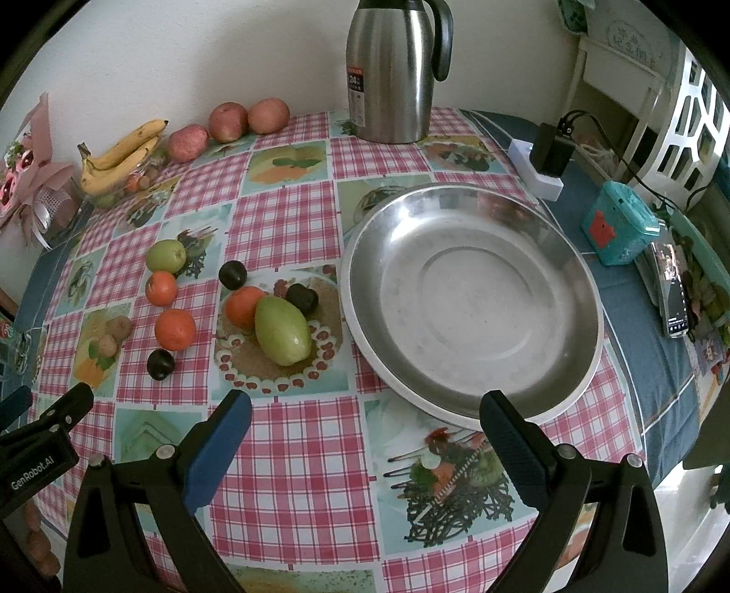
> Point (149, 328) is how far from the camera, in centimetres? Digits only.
22.7
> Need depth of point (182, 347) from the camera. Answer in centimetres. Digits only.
20.0
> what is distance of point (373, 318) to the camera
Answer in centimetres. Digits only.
21.3
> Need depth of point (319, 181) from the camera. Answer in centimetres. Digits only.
31.1
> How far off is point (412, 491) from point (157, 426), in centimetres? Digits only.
21.5
